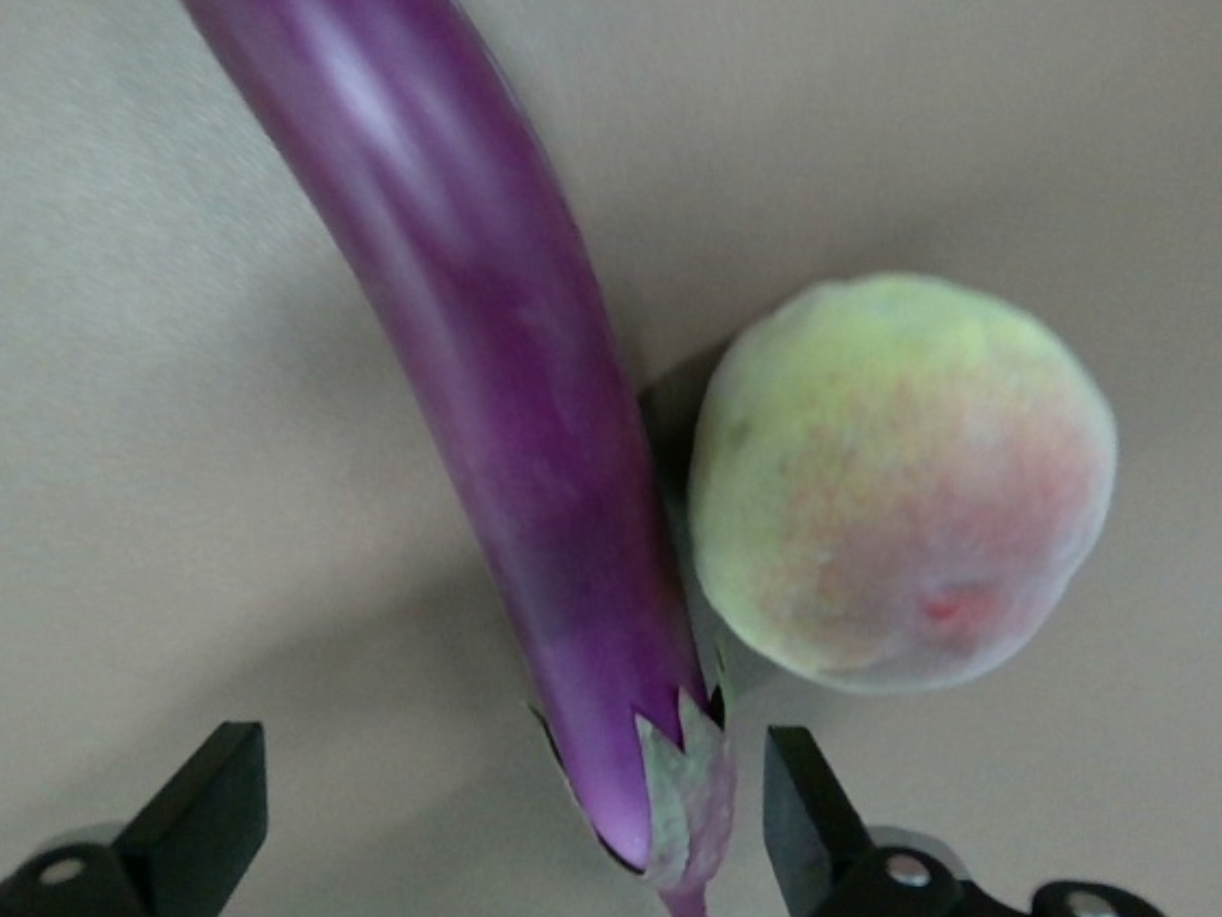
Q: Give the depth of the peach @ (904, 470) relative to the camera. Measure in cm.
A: 13.6 cm.
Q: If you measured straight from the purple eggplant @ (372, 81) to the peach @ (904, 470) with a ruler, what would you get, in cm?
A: 10.5 cm.
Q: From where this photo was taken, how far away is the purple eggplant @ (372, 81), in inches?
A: 5.2 in.
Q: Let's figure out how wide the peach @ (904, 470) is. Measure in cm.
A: 7.0 cm.
